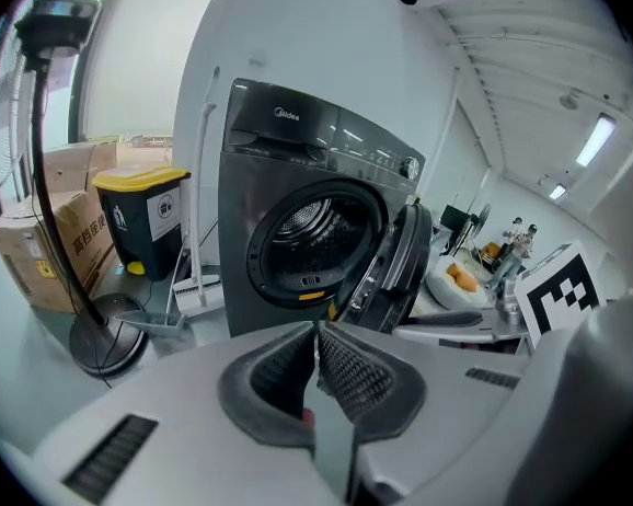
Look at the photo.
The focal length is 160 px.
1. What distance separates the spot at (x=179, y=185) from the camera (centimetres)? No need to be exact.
69 centimetres.
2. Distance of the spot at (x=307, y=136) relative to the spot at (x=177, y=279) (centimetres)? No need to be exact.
89 centimetres.
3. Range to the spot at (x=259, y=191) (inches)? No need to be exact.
12 inches.
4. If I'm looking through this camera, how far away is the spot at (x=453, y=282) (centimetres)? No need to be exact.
187 centimetres.
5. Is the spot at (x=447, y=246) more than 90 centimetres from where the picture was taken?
Yes.
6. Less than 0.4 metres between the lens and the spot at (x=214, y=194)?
No.
